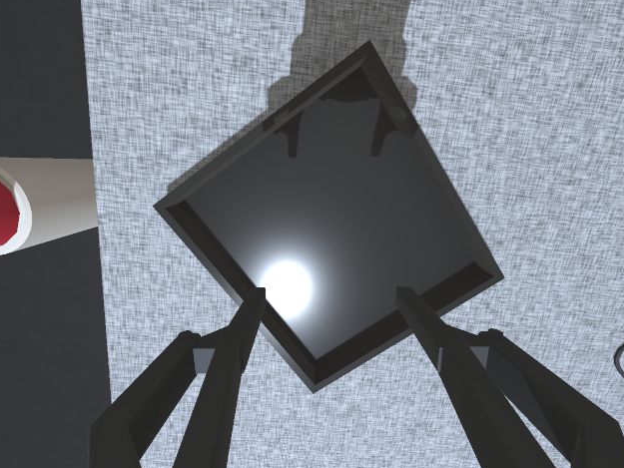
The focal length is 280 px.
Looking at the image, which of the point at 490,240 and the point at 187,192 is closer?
the point at 187,192

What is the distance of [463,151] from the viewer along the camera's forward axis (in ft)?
0.881

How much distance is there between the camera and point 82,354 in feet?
3.260

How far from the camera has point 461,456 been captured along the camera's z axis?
36.1 centimetres

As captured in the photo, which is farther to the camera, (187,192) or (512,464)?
(187,192)

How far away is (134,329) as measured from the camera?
306mm

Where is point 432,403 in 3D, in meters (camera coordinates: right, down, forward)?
(0.145, 0.204, 0.340)

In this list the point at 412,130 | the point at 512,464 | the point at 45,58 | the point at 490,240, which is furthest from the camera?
the point at 45,58

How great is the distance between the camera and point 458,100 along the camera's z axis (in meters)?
0.258

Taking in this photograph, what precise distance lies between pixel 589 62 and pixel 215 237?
1.248ft

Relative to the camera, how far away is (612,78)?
0.841 ft

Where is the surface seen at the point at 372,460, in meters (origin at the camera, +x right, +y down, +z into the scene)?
(0.077, 0.288, 0.359)

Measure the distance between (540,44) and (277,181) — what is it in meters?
0.263

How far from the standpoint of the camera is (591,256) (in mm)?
298

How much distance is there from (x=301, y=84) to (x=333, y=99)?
0.032 metres

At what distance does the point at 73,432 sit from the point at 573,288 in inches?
62.27

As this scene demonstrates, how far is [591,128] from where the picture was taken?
26.7 centimetres
